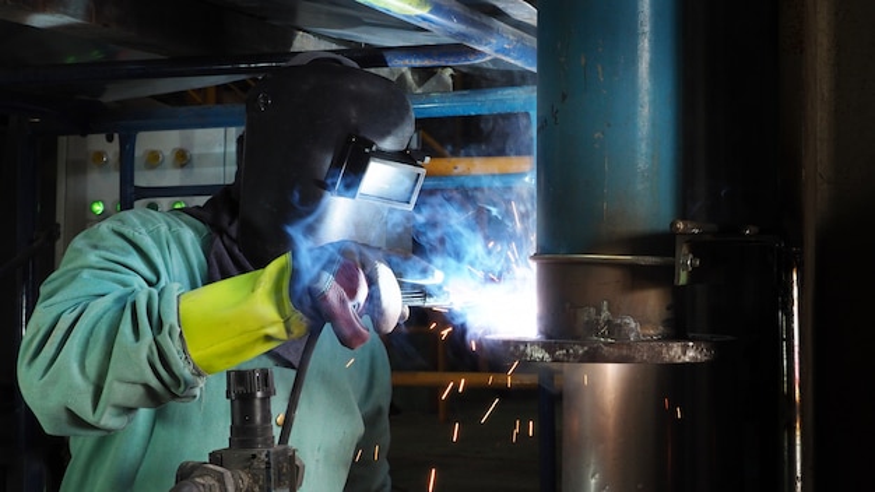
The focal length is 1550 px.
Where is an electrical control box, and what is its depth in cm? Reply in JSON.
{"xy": [148, 171], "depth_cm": 344.8}
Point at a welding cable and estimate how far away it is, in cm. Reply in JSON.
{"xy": [298, 385], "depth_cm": 231.4}
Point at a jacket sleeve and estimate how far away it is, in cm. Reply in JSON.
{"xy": [113, 326], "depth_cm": 225.4}
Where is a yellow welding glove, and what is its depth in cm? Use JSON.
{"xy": [241, 316], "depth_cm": 218.1}
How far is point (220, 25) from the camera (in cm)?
316.2
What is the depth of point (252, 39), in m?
3.25
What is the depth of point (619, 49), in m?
1.83
